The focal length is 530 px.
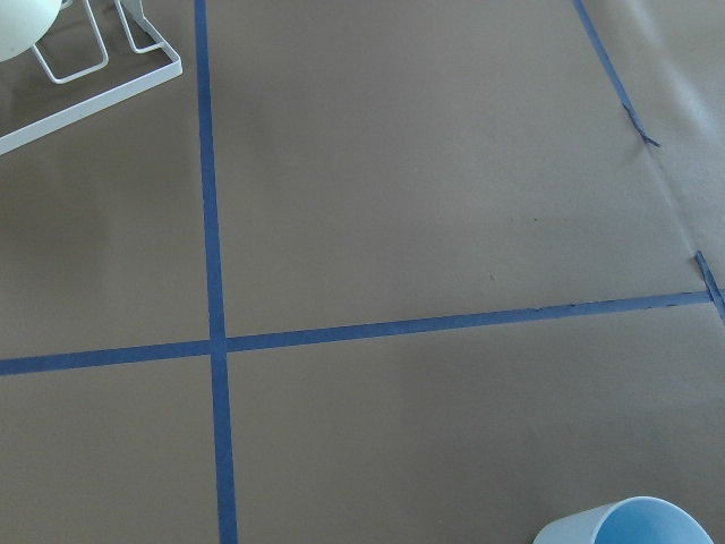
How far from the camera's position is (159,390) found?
326 millimetres

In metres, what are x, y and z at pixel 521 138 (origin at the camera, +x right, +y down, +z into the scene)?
(0.142, -0.122, 0.473)

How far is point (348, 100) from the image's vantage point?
45.6 cm

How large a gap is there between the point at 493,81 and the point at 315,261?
0.262m

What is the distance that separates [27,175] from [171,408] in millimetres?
200

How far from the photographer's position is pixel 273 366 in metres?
0.345

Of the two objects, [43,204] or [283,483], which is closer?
[283,483]

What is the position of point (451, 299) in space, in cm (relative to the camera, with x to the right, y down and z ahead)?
(6.5, 1.8, 39.0)

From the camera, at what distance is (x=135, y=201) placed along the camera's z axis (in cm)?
37.8

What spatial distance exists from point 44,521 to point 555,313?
357 mm

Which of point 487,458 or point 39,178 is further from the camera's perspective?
point 39,178

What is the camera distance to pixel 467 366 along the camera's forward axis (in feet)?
1.214

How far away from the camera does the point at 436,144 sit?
452 mm

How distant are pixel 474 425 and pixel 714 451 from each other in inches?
7.12

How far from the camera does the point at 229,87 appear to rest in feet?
1.437

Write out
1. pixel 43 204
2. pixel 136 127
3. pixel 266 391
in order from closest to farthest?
pixel 266 391, pixel 43 204, pixel 136 127

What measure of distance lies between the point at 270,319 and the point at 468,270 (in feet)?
0.507

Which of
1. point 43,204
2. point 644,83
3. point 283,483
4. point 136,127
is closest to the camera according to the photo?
point 283,483

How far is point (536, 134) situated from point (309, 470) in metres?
0.350

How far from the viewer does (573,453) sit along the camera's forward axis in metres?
0.357

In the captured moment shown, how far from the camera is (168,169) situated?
39.4cm

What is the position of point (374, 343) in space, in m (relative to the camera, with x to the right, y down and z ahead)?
(0.008, 0.048, 0.365)
